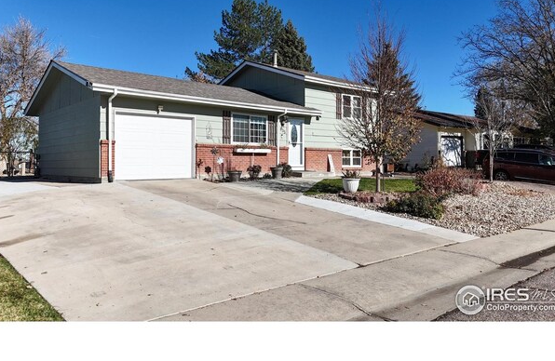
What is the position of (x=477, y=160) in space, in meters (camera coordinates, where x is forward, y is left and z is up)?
(20.70, -10.53, 1.05)

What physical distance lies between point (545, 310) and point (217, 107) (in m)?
12.9

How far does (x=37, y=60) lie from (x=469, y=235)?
1164 inches

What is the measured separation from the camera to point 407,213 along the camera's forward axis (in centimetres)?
908

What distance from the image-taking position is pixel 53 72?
1569cm

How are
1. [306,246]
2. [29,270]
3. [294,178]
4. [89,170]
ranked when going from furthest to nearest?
[294,178] → [89,170] → [306,246] → [29,270]

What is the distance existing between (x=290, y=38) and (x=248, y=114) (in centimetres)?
2563

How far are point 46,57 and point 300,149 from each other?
825 inches

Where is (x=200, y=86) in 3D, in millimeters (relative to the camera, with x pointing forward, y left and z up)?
(17276, 3414, 4201)

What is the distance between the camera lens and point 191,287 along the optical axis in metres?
4.38

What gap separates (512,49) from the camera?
74.3 ft

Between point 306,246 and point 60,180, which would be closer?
point 306,246

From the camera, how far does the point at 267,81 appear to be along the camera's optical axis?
20692mm

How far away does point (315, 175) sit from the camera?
671 inches

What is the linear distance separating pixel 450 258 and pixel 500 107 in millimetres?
19264

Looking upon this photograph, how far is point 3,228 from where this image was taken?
6.99 m

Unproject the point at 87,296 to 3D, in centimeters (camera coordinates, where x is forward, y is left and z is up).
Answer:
(407, 200, -122)

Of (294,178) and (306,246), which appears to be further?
(294,178)

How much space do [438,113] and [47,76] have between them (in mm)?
26281

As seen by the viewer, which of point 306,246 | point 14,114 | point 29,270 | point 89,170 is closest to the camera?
point 29,270

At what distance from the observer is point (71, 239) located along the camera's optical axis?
6.17 m

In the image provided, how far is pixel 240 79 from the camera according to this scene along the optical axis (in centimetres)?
2245

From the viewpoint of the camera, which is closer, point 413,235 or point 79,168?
point 413,235
